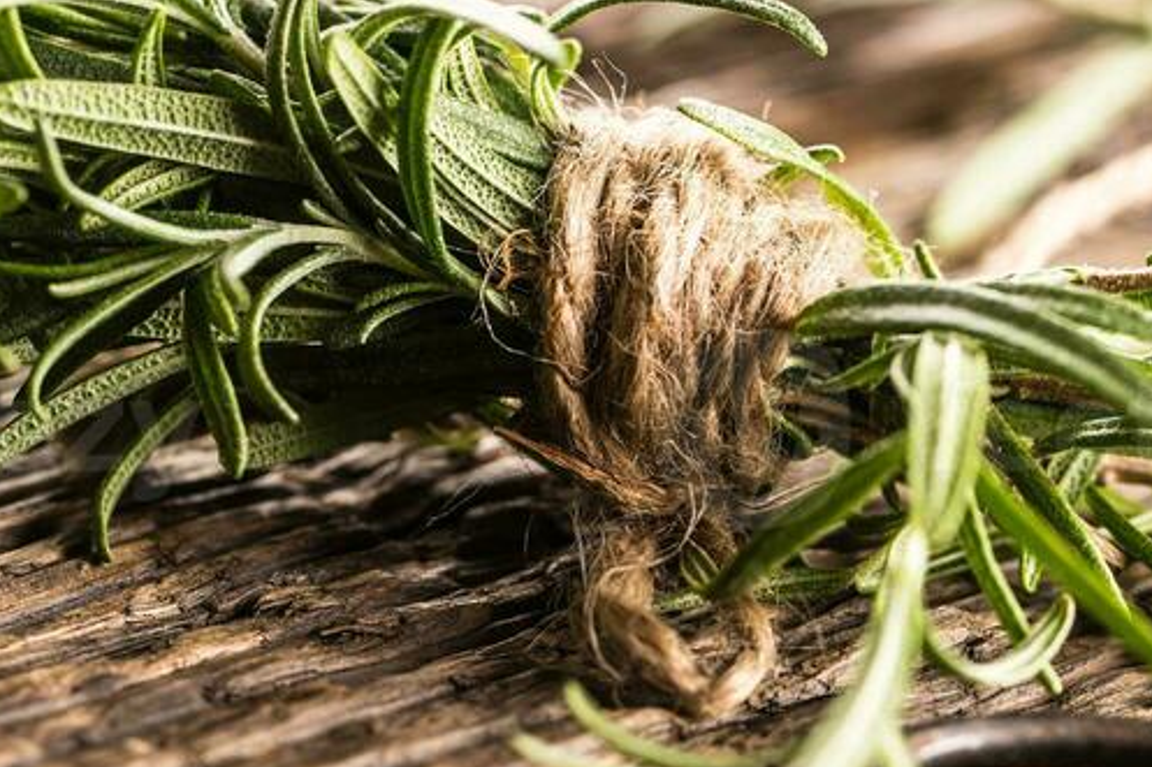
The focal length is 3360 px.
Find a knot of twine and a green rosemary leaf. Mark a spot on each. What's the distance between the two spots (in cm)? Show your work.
Knot of twine: pixel (671, 374), depth ≈ 19.0 cm
Green rosemary leaf: pixel (995, 332), depth ≈ 17.7 cm
Offset in the image plane ≈ 1.7 cm
Depth offset = 19.0 − 17.7 = 1.3 cm
Distance = √(offset in the image plane² + depth offset²) = √(1.7² + 1.3²) = 2.1 cm
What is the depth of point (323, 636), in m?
0.19
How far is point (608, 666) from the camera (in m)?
0.19
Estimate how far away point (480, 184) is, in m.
0.19
